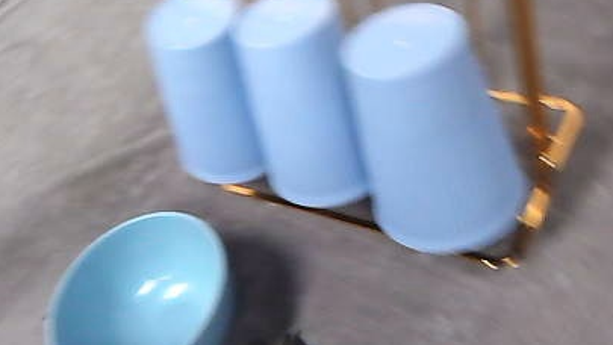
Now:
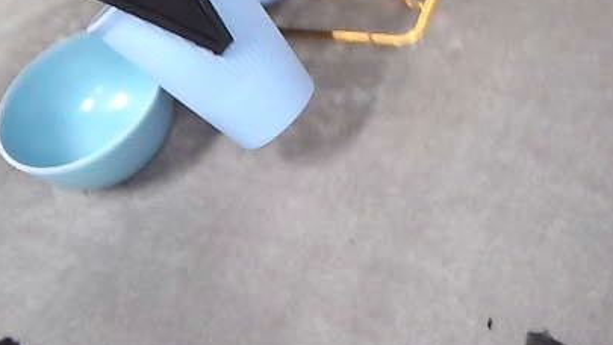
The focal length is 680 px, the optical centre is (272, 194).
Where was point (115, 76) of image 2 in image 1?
[180, 262]
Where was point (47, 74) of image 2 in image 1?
[110, 257]
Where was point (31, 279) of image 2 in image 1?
out of view
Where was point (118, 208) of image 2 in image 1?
out of view
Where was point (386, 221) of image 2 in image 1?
out of view
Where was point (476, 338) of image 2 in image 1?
out of view
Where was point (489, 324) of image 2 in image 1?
out of view
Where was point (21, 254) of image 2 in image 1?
out of view
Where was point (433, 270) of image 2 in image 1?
out of view
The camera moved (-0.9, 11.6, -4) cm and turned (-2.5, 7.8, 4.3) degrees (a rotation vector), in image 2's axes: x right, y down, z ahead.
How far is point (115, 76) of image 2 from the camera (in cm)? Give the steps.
In image 1: (180, 262)
Lens distortion: small
Without the rotation = (180, 262) rotated by (2.5, -7.8, -4.3) degrees = (88, 244)
Shift in y = 244 - 76 = 168 px
Pixels from centre = 244 - 194 = 50 px
Depth = (focal length * move down - pixels from centre * move ahead) / shift = (680 * 11.6 - 50 * (-4)) / 168 = (7888 - (-200)) / 168 = 8088 / 168 = 48.1 cm
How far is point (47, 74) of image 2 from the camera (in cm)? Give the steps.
In image 1: (110, 257)
Lens distortion: small
Without the rotation = (110, 257) rotated by (2.5, -7.8, -4.3) degrees = (13, 245)
Shift in y = 245 - 74 = 171 px
Pixels from centre = 245 - 194 = 51 px
Depth = (focal length * move down - pixels from centre * move ahead) / shift = (680 * 11.6 - 51 * (-4)) / 171 = (7888 - (-204)) / 171 = 8092 / 171 = 47.3 cm
